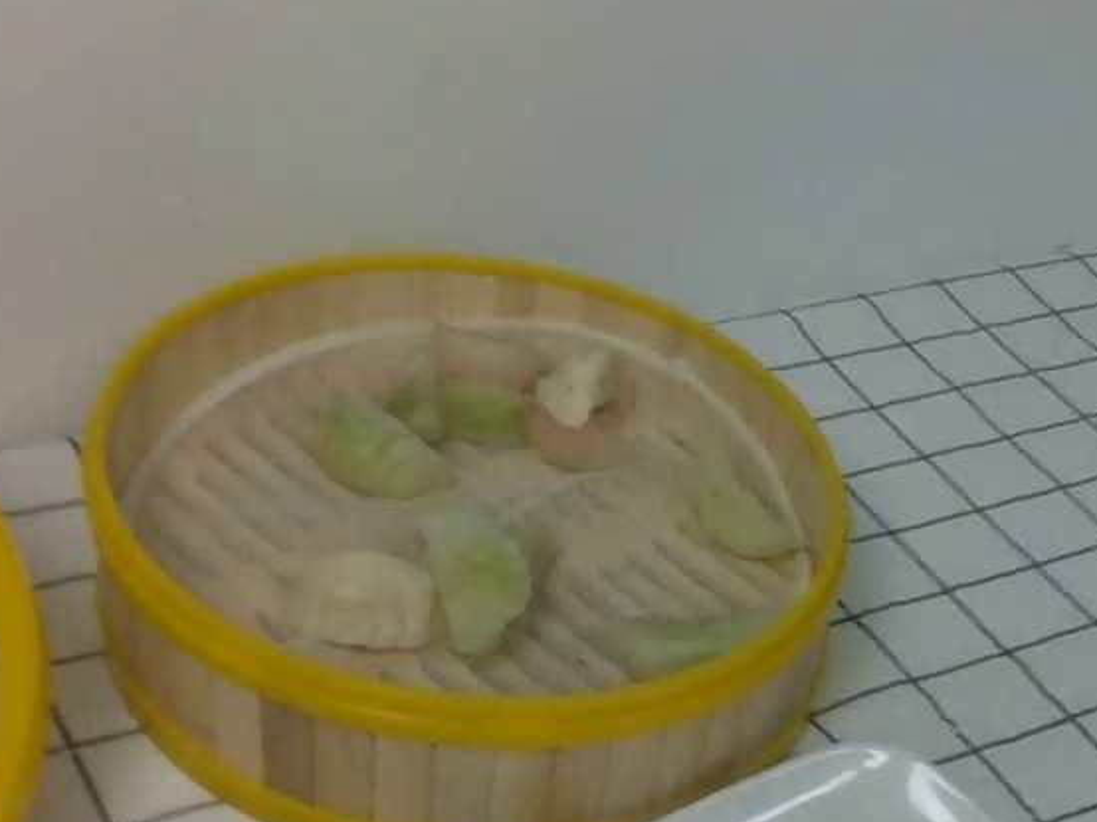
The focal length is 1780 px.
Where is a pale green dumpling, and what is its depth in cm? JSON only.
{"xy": [379, 462], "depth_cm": 64.2}
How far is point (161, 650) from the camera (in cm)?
54.4
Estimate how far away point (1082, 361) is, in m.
0.89
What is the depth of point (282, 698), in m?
0.52
